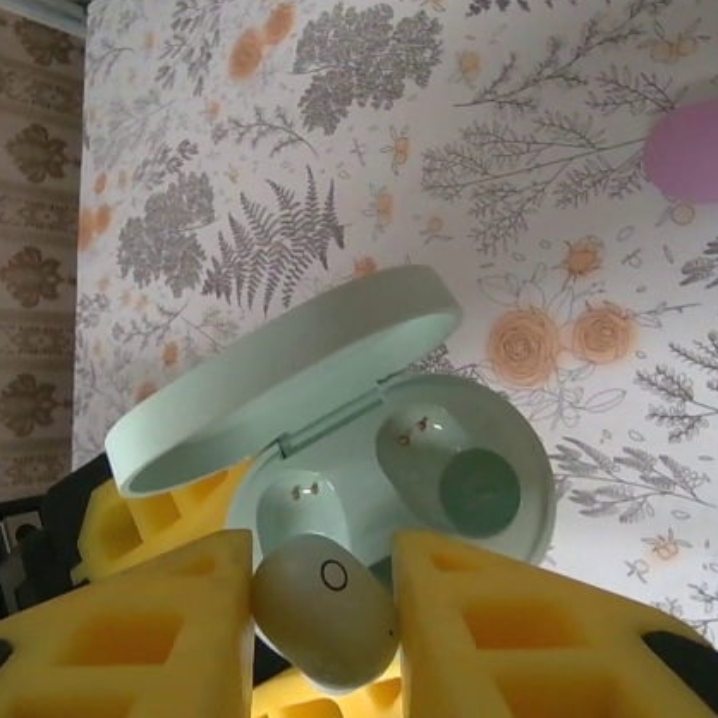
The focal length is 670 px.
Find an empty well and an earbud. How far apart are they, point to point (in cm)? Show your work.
Empty well: pixel (308, 498), depth ≈ 11.6 cm
Earbud: pixel (327, 598), depth ≈ 8.5 cm
Difference in the image plane ≈ 0.5 cm
Depth difference = 11.6 − 8.5 = 3.1 cm
Distance = √(difference in the image plane² + depth difference²) = √(0.5² + 3.1²) = 3.1 cm
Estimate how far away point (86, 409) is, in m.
0.672
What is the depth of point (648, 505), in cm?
29.8
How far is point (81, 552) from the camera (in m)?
0.141
